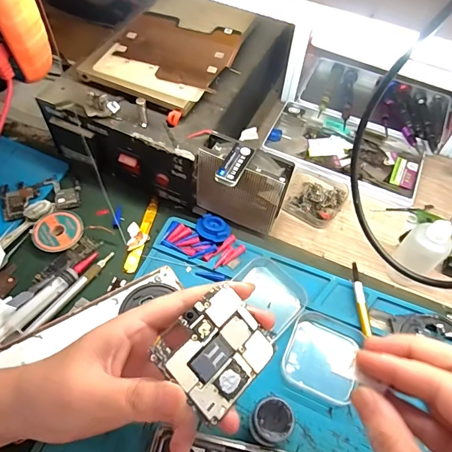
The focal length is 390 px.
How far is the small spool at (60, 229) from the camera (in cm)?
37.3
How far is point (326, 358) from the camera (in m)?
0.32
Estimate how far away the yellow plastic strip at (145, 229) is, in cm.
38.3
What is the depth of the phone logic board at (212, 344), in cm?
23.3
